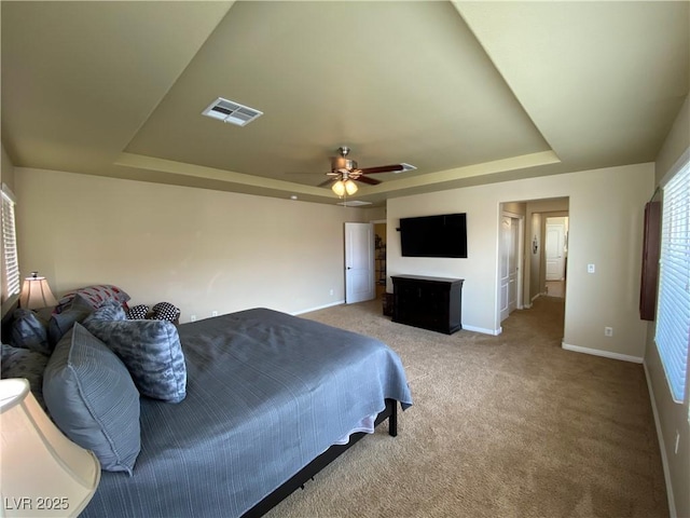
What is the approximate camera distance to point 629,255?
11.5ft

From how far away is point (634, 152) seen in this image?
2992 millimetres

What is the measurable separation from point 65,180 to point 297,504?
4282 millimetres

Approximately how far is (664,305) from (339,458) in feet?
8.76

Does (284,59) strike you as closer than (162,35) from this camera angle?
No

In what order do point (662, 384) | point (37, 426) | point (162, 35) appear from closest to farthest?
point (37, 426)
point (162, 35)
point (662, 384)

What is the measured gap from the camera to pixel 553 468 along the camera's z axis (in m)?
1.91

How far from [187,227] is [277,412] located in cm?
395

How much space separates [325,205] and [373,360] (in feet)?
16.0

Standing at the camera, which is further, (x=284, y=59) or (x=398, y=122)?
(x=398, y=122)

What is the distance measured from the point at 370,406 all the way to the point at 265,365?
76cm

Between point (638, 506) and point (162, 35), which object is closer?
point (162, 35)

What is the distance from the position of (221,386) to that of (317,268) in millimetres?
4883

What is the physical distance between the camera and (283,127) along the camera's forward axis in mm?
2660

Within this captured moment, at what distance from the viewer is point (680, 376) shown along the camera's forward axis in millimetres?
1601

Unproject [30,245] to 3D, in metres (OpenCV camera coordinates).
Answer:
(-3.60, -0.15, 3.38)

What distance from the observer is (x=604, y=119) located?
219 centimetres

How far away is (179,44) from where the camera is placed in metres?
1.34

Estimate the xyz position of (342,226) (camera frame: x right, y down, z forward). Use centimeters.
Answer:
(-6, -78, 696)

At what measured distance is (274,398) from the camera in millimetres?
1506

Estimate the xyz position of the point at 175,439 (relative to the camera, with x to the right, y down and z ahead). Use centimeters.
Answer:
(-70, 74, 121)

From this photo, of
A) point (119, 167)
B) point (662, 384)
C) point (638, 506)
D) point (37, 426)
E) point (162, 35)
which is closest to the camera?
point (37, 426)

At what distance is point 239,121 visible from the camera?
2.52 m
